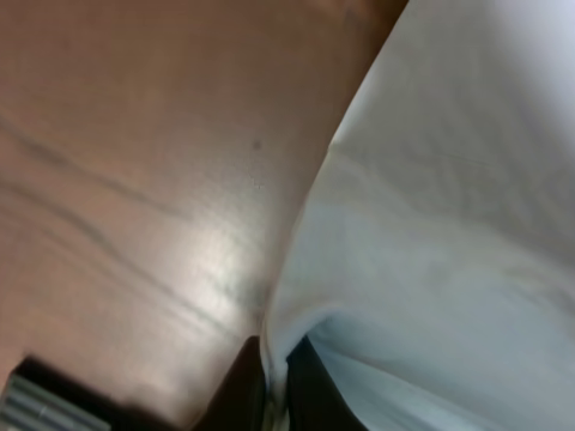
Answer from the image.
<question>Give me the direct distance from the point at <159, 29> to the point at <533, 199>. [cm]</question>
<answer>28.9 cm</answer>
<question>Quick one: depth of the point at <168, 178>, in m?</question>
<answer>0.303 m</answer>
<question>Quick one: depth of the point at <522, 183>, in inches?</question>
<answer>10.7 in</answer>
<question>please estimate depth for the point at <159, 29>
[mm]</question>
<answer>277 mm</answer>
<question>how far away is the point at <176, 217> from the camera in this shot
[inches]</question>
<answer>12.2 in</answer>
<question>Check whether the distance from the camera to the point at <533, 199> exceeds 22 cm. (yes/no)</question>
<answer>yes</answer>
